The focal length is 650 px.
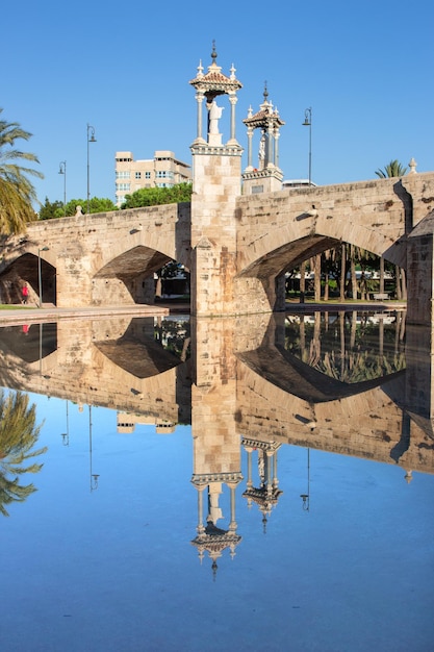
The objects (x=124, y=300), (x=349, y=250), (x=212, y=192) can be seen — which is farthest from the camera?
(x=349, y=250)

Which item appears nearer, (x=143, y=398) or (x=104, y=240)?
(x=143, y=398)

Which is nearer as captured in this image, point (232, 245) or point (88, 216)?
point (232, 245)

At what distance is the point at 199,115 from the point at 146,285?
1386 centimetres

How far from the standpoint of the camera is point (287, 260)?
25125 mm

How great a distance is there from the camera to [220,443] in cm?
580

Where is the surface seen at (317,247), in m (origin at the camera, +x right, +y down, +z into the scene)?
(3.96, -3.08, 25.55)

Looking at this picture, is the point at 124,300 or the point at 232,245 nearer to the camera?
the point at 232,245

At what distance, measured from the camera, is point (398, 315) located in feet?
87.2

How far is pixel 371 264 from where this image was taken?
151 feet

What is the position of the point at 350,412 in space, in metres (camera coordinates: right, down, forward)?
(1.46, 0.95, 7.12)

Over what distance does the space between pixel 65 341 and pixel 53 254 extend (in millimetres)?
17655

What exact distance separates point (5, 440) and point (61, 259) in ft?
84.6

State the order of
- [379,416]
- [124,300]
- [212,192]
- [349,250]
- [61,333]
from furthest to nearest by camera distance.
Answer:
[349,250]
[124,300]
[212,192]
[61,333]
[379,416]

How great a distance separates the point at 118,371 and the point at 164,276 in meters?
38.1

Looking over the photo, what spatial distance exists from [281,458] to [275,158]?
2747cm

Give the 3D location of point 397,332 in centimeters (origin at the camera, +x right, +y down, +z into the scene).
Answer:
(487, 18, 1759)

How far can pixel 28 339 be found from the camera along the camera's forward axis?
15.9 m

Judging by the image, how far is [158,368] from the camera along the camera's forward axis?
433 inches

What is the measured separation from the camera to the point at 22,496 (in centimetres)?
453

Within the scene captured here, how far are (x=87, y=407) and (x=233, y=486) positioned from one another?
3.48 metres

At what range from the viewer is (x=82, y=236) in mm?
30453
